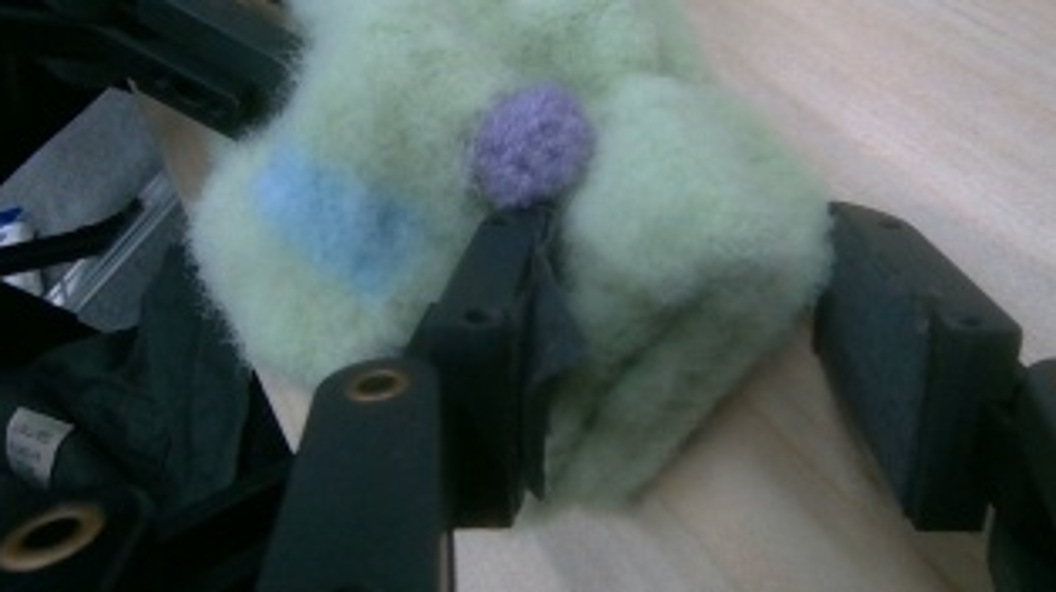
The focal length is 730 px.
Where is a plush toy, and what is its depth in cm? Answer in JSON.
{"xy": [506, 89], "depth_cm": 9.2}
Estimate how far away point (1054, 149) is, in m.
0.108
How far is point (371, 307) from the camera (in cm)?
9.2
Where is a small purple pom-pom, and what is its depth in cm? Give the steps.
Position in the image: (529, 153)
Edge pixels: (475, 179), (583, 117)
Span in the image = √((583 - 475)² + (179 - 117)²) = 125 px
Real span ≈ 1.5 cm
Distance = focal length × real span / span in the image = 730 × 1.5 / 125 = 8.8 cm
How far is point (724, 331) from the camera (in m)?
0.089
